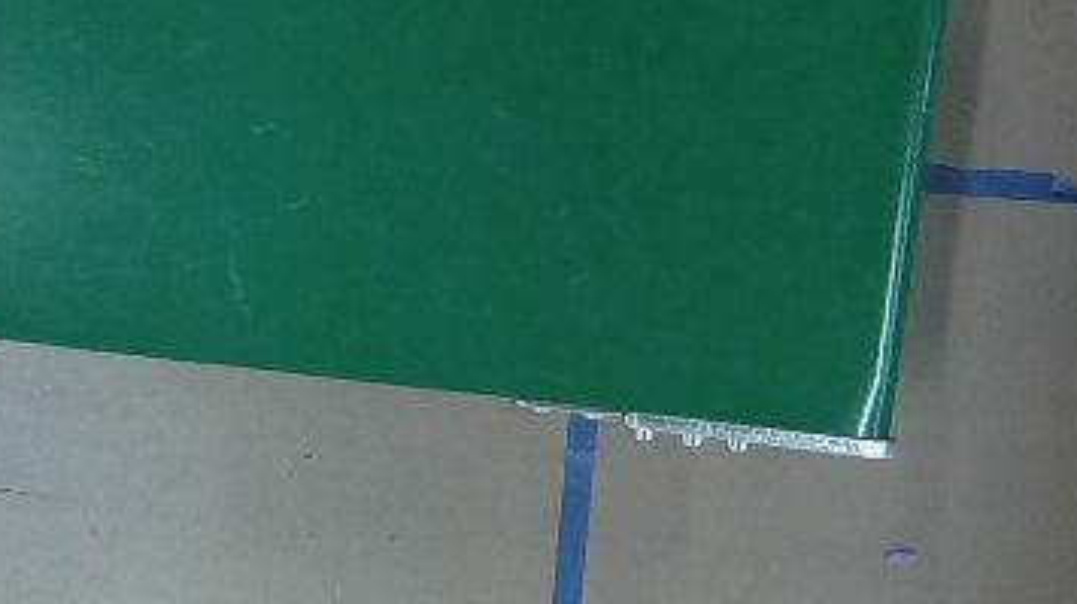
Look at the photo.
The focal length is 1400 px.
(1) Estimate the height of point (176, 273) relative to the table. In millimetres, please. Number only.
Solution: 66
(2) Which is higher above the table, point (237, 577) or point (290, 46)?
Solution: point (290, 46)
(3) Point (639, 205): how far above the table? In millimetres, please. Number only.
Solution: 66
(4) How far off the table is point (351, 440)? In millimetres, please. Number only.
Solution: 0
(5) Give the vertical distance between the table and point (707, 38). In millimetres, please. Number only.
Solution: 67
